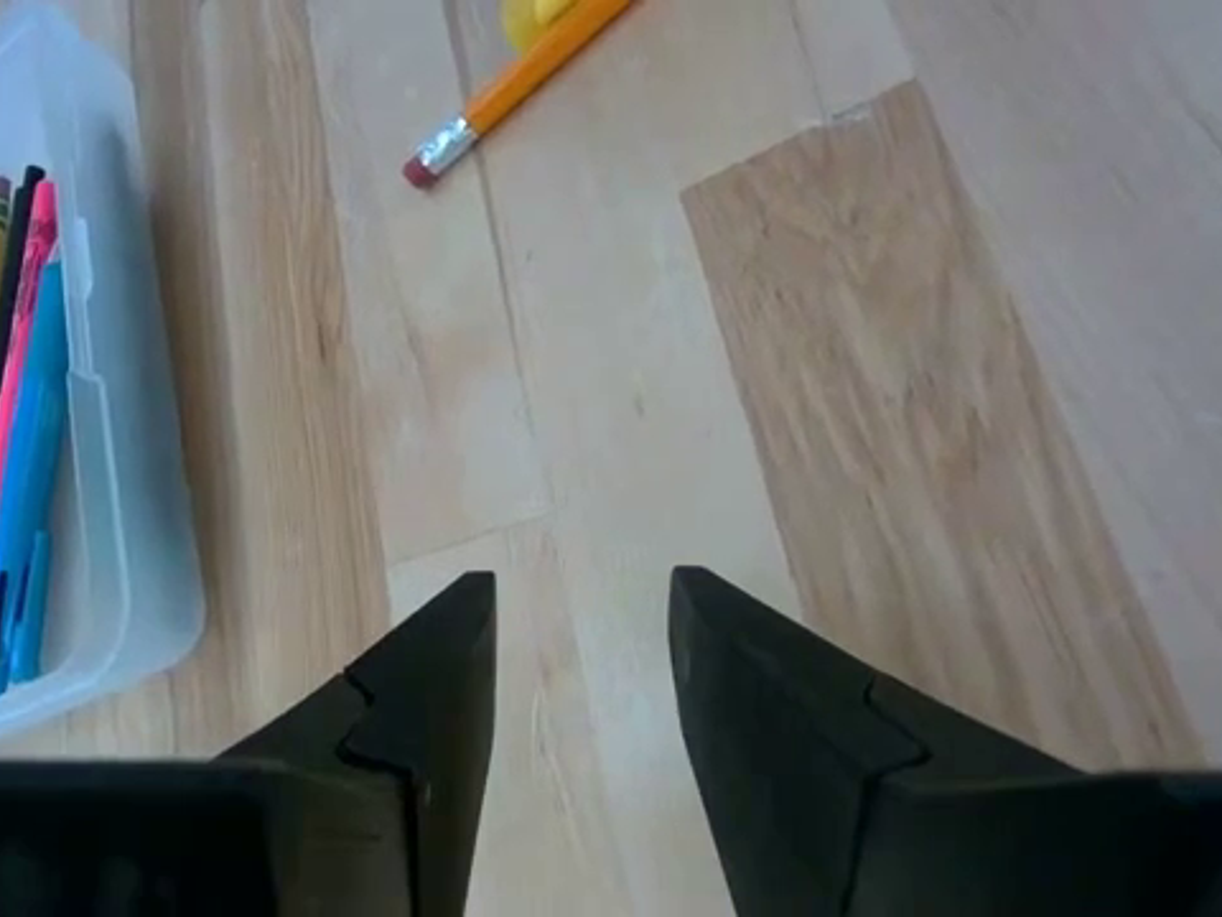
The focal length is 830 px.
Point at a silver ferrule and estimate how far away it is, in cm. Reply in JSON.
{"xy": [451, 141], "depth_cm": 19.7}
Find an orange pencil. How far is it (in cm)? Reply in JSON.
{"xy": [548, 62], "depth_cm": 18.6}
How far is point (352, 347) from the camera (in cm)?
20.6
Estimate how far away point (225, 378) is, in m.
0.230
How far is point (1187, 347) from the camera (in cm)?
12.1
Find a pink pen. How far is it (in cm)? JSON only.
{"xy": [39, 238], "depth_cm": 27.0}
